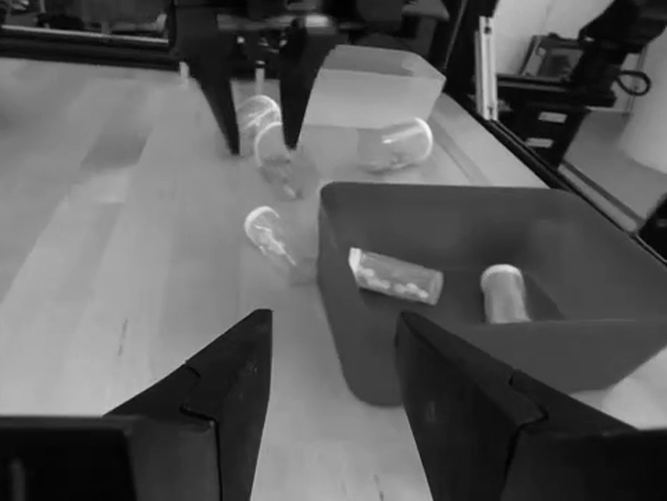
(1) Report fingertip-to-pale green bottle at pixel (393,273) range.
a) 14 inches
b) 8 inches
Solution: b)
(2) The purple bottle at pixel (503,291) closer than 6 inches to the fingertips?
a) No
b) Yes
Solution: a)
